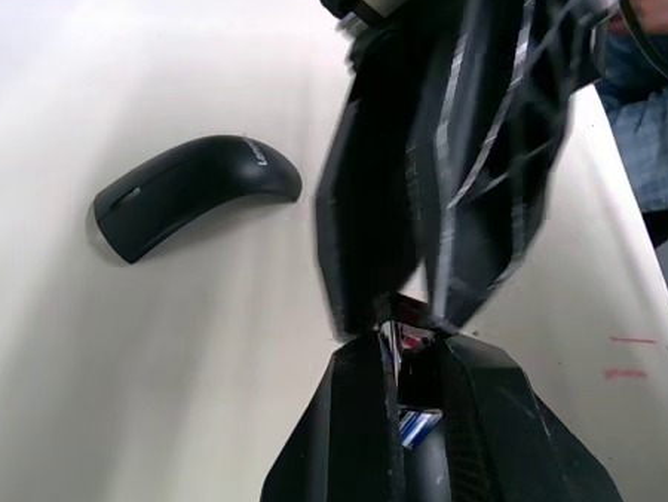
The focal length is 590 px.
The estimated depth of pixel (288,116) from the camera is 38 cm.
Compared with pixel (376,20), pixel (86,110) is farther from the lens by 25 cm.
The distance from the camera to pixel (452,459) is 8 cm.
